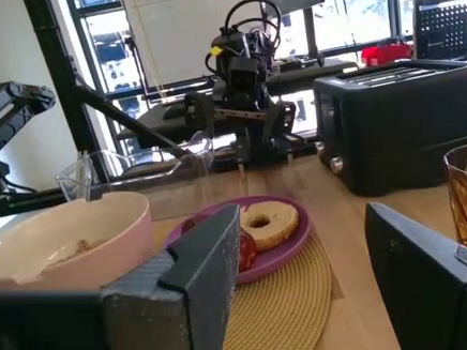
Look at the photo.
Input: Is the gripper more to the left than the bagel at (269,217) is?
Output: Nope.
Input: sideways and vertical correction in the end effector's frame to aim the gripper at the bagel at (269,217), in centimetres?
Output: 1.5 centimetres left; 19.2 centimetres down.
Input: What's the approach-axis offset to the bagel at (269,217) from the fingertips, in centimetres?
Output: 32.8 centimetres.
